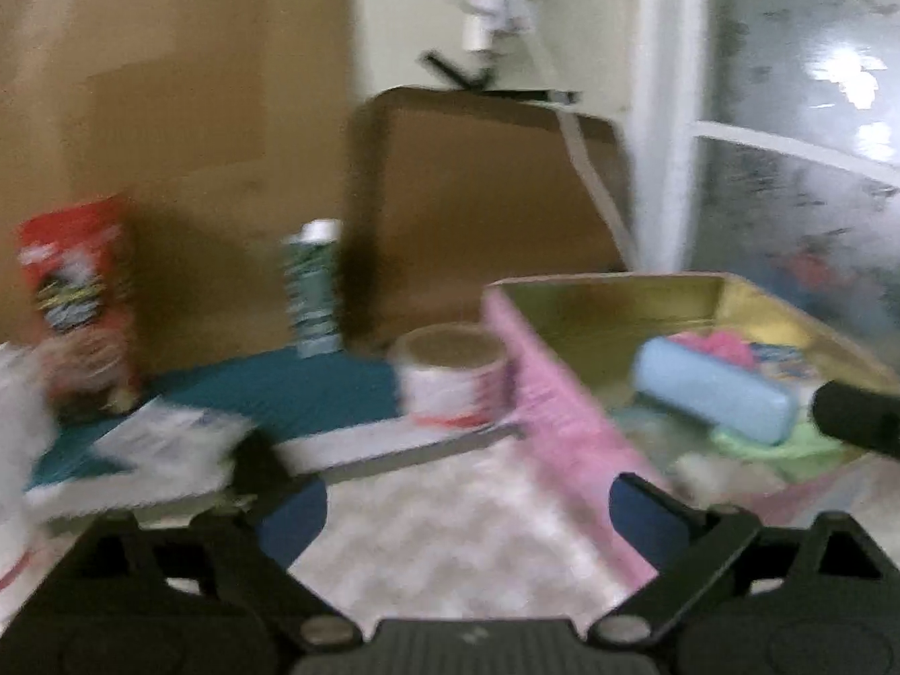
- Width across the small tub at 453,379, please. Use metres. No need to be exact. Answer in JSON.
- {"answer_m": 0.08}
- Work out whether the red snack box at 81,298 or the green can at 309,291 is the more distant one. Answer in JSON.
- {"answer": "green can"}
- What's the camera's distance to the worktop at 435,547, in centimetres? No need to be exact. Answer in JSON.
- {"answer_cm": 26}
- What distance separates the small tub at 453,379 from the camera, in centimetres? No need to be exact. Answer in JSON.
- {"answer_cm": 34}
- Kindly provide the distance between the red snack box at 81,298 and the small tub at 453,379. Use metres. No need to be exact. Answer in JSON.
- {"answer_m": 0.31}
